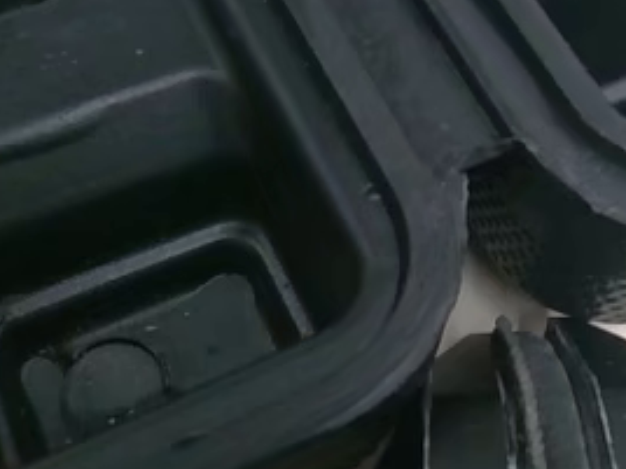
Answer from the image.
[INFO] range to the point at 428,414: 0.074 metres.
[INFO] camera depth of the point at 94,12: 0.092 metres.
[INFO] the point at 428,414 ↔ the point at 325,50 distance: 0.032 metres.
